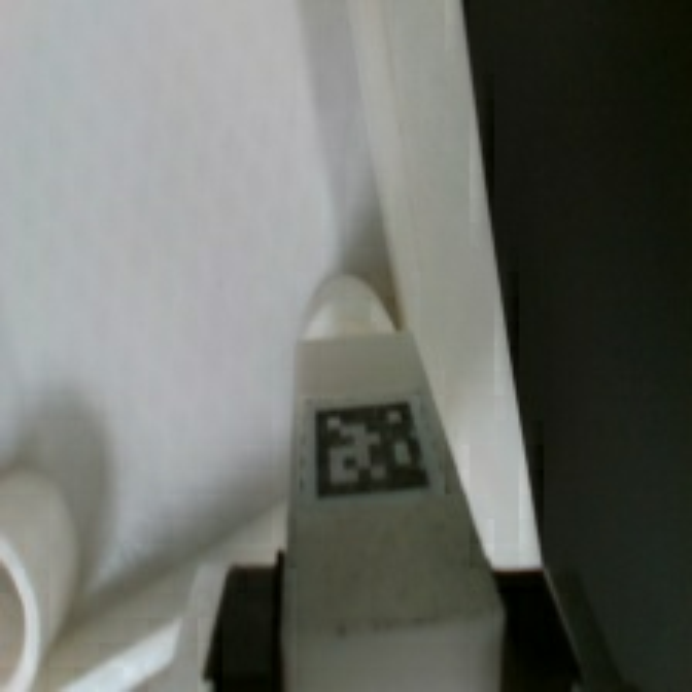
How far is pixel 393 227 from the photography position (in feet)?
0.439

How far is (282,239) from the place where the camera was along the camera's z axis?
15.9 cm

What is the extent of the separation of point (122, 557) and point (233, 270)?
0.068 metres

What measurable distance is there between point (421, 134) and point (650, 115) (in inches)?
3.44

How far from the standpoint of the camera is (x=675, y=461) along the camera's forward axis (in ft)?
0.580

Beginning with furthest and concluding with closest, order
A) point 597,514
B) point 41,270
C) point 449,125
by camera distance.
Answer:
point 597,514
point 41,270
point 449,125

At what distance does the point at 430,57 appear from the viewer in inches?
5.12

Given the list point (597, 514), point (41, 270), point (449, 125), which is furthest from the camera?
point (597, 514)

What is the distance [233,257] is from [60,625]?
0.291 feet

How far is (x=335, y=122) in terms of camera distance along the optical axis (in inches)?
6.13

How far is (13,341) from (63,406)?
0.062 ft

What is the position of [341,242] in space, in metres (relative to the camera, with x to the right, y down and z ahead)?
(-0.003, -0.018, 0.160)

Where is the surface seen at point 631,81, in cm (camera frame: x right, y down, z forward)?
(9.3, -4.8, 16.2)

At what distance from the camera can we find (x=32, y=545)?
0.482 ft

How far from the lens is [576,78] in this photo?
16.1cm

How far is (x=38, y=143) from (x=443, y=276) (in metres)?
0.126

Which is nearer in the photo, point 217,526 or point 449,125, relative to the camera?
point 449,125

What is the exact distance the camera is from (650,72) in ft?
0.531

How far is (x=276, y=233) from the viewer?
158 millimetres

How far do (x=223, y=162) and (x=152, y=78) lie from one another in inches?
0.99

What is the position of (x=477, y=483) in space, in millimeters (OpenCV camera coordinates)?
(37, 24, 144)

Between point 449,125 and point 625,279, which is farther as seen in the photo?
point 625,279
